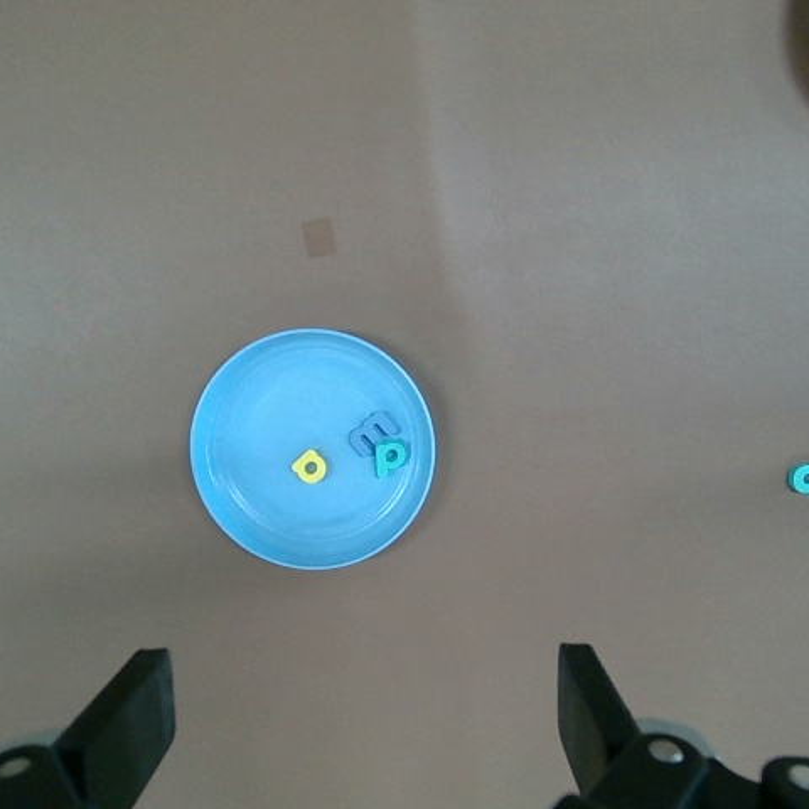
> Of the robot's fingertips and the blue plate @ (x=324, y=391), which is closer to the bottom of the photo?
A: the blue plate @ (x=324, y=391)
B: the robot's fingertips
B
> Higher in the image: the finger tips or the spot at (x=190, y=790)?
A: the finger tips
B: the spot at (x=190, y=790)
A
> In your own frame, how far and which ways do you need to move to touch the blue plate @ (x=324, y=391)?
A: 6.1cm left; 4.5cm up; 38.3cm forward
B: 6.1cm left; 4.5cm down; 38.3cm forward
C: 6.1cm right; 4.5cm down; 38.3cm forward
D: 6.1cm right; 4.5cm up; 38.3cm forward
A
